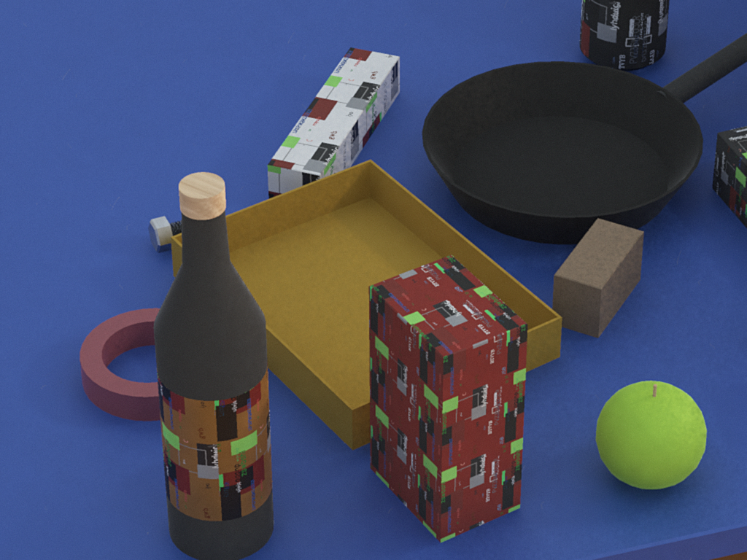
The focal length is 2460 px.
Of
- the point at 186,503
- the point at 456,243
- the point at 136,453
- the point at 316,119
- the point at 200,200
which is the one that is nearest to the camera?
the point at 200,200

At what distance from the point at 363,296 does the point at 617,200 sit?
0.831 ft

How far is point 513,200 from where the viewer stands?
2.096 meters

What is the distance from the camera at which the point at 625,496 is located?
1804mm

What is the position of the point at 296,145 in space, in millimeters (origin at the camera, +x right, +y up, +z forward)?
(-66, 115, 2102)

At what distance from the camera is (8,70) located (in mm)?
2274

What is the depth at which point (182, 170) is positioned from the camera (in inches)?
84.32

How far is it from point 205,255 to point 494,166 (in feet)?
1.877

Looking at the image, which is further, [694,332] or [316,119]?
[316,119]

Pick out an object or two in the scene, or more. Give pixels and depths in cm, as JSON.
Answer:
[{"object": "pan", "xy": [569, 144], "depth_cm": 216.4}, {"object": "box", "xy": [446, 396], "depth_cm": 168.4}]

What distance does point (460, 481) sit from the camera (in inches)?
68.50

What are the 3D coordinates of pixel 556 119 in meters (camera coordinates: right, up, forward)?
(0.164, 0.144, 2.196)

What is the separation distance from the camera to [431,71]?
2.268 metres

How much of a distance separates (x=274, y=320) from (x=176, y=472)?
0.280m

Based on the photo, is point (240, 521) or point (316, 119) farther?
point (316, 119)

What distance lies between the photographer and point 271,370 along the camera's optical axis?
6.304ft

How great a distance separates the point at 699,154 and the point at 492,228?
18.7cm

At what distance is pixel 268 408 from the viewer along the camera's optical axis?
1706mm
